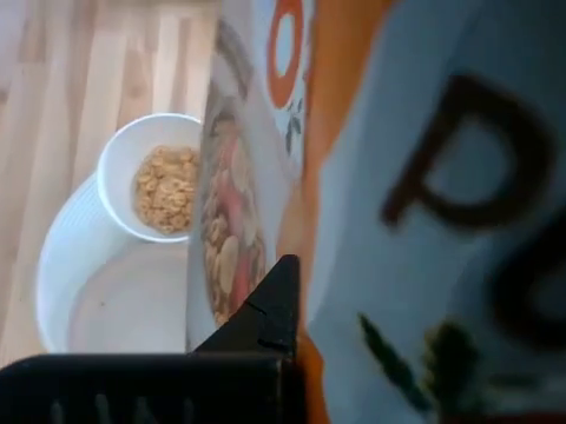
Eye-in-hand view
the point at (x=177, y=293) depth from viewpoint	447 millimeters
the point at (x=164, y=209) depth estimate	446 millimeters
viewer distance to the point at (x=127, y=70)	524 millimeters
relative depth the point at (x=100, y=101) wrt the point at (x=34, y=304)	87 millimeters
